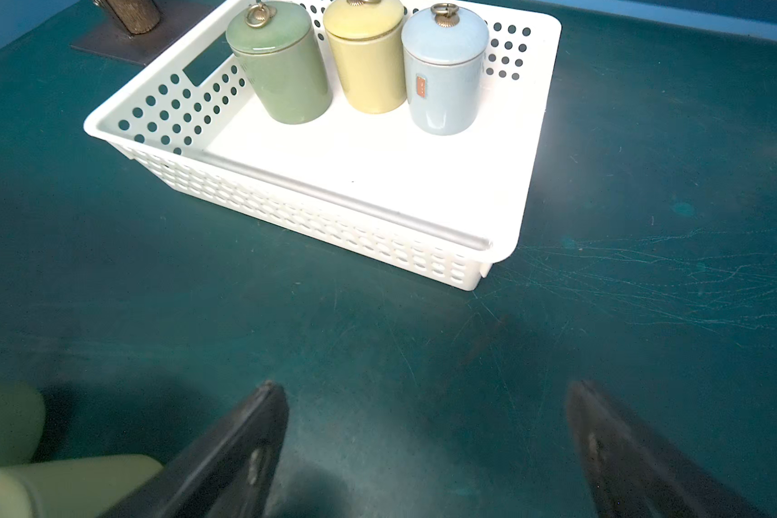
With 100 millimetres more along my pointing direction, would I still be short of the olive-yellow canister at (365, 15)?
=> yes
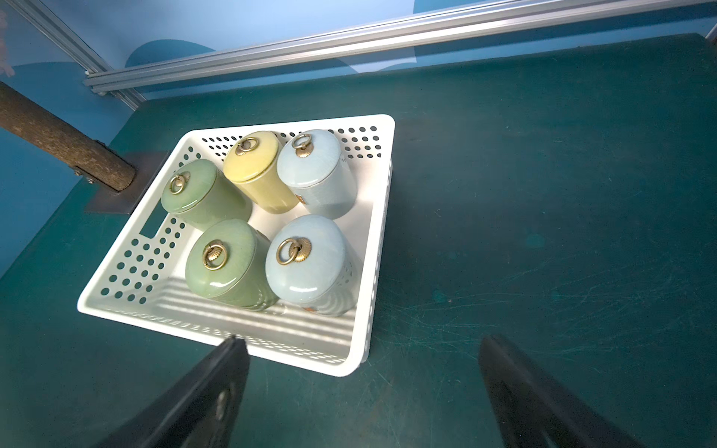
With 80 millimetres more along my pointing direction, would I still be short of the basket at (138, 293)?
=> yes
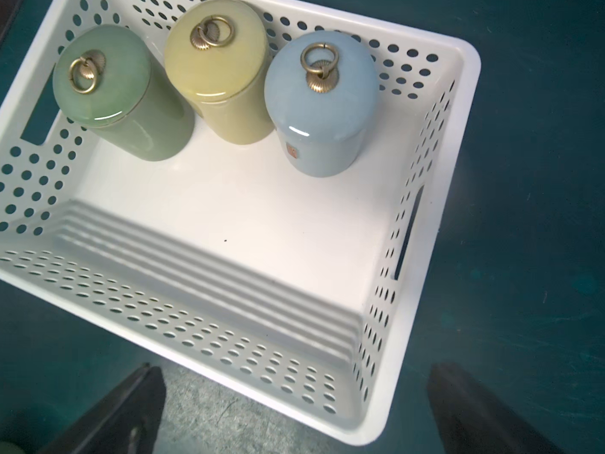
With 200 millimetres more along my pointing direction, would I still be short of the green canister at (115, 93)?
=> no
